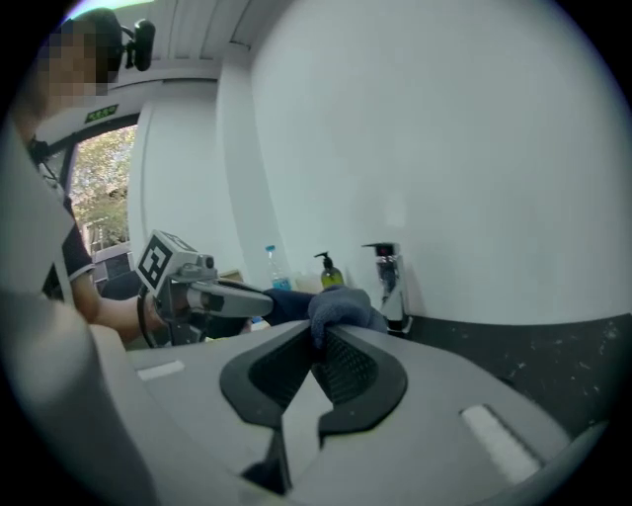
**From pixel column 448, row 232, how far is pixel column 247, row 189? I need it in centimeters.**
~75 centimeters

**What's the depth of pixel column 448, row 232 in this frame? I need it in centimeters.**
~22 centimeters

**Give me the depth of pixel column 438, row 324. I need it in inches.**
~9 inches

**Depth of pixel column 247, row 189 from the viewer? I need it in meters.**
~0.64 meters

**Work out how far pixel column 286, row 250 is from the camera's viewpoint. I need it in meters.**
~0.70 meters

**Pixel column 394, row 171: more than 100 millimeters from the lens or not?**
yes

